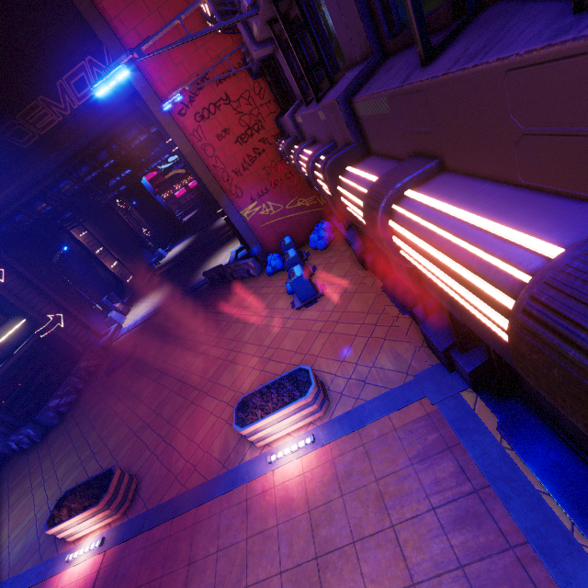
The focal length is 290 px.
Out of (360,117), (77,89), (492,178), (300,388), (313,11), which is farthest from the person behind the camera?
(77,89)

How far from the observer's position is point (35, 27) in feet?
37.2

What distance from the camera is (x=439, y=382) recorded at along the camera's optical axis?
6000 mm

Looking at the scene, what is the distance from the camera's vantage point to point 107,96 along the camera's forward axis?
40.6 ft

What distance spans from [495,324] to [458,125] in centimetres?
128

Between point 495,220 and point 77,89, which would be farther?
point 77,89

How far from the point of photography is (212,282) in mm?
17578

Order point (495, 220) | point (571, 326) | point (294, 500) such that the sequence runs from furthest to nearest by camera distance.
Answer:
point (294, 500)
point (495, 220)
point (571, 326)

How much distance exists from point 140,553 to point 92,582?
137 centimetres

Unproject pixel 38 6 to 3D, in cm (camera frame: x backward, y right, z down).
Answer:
(-1111, -967, -1085)

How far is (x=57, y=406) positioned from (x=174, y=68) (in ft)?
53.6

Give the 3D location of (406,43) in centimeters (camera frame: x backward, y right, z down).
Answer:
(-281, 108, -240)

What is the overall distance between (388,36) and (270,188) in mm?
10755

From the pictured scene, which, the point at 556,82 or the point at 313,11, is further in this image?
the point at 313,11

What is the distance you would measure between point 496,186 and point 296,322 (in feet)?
28.6

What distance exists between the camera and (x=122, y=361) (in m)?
15.8

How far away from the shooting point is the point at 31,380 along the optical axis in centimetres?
1688

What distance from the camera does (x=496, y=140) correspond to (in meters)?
1.65

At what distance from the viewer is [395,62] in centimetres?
284

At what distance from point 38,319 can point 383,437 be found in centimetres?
2046

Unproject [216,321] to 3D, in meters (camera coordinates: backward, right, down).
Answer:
(-13.71, -3.62, 1.26)

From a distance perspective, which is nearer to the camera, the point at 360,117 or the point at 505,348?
the point at 505,348

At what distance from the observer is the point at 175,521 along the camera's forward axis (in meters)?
6.85
